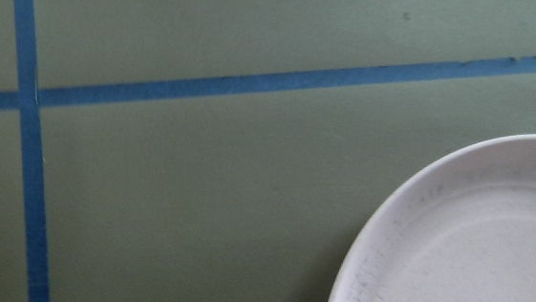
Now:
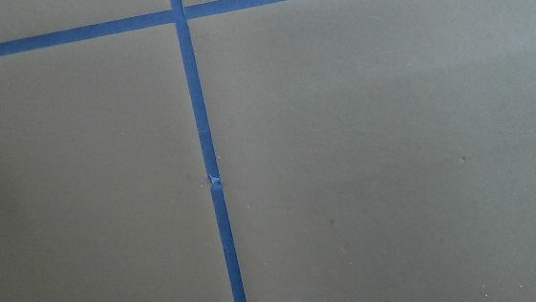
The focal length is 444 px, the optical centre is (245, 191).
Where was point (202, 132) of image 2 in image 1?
[33, 286]
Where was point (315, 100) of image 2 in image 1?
[227, 252]
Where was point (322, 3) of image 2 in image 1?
[251, 106]
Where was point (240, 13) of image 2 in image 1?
[123, 108]
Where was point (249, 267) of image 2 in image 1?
out of view
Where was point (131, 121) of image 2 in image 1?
out of view
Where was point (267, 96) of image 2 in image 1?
[149, 237]
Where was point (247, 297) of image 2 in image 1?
out of view
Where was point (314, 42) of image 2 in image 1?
[234, 162]
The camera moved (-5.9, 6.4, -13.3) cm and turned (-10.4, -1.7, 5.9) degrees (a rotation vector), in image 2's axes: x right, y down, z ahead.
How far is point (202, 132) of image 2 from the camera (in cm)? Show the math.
In image 1: (33, 286)
Lens distortion: small
With the camera's turn undone = (33, 286) rotated by (10.4, 1.7, -5.9) degrees = (60, 223)
Shift in x = 60 - 202 = -142 px
Pixels from centre = 60 - 245 = -185 px
Depth = (focal length * move right - pixels from centre * move ahead) / shift = (444 * (-5.9) - (-185) * (-13.3)) / (-142) = (-2619.6 - 2460.5) / (-142) = -5080.1 / (-142) = 35.8 cm
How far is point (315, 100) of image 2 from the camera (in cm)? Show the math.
In image 1: (227, 252)
Lens distortion: small
With the camera's turn undone = (227, 252) rotated by (10.4, 1.7, -5.9) degrees = (242, 172)
Shift in x = 242 - 315 = -73 px
Pixels from centre = 242 - 245 = -3 px
Depth = (focal length * move right - pixels from centre * move ahead) / shift = (444 * (-5.9) - (-3) * (-13.3)) / (-73) = (-2619.6 - 39.9) / (-73) = -2659.5 / (-73) = 36.4 cm
